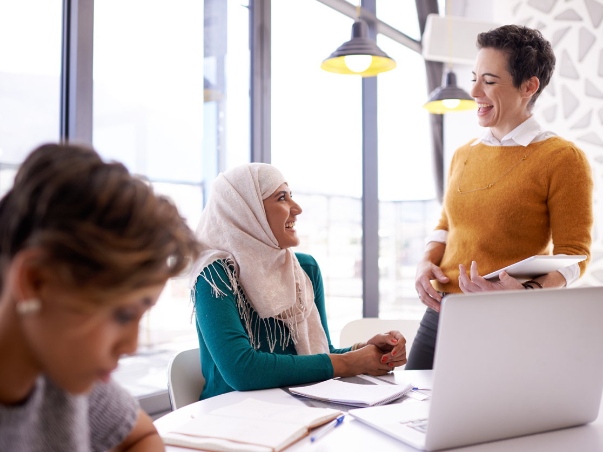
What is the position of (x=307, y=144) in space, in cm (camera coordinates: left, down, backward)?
(-5, -61, -380)

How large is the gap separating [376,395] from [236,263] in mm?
587

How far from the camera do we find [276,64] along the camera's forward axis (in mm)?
3435

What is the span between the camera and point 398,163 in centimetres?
509

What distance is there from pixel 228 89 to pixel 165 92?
42 cm

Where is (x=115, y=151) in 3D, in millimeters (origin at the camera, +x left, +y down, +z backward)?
(867, -347, -2338)

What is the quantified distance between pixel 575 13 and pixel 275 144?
3021 mm

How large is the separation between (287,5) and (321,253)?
1872 mm

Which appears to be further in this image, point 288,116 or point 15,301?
point 288,116

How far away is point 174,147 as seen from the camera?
2.70 m

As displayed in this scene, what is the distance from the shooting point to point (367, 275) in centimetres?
420

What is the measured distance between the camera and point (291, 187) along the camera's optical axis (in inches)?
145

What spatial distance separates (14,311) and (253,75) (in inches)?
105

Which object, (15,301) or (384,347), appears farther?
(384,347)

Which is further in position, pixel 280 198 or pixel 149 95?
pixel 149 95

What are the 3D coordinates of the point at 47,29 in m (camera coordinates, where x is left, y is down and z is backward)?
(1.05, -0.81, -2.07)

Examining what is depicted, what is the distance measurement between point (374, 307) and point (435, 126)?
7.05 feet

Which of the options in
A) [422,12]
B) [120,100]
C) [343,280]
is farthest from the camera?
[422,12]

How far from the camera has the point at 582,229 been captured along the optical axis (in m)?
1.46

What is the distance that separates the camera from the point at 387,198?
5.00 meters

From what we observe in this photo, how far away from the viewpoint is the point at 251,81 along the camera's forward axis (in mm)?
3043

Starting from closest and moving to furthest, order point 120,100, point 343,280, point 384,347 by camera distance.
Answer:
point 384,347 < point 120,100 < point 343,280

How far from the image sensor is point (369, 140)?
4172 millimetres
